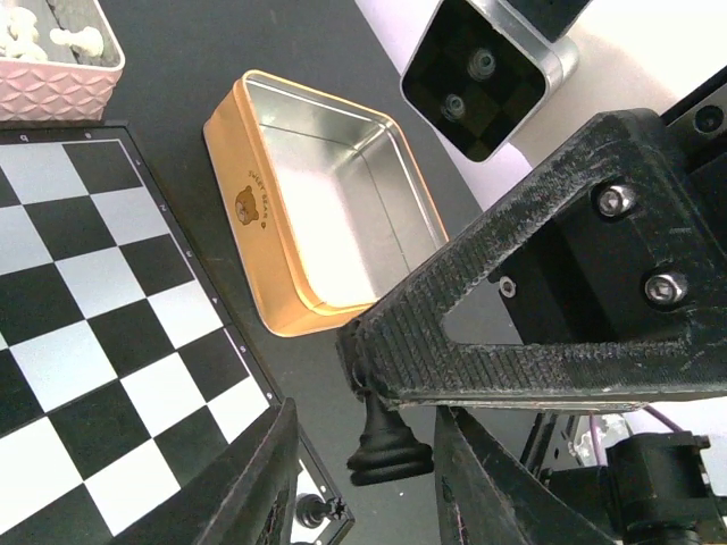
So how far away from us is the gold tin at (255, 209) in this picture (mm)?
293 mm.
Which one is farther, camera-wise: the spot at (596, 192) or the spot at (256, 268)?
The spot at (256, 268).
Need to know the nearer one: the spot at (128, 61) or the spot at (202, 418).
The spot at (202, 418).
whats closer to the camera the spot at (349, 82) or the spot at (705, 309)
The spot at (705, 309).
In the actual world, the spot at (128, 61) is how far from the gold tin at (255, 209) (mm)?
144 mm.
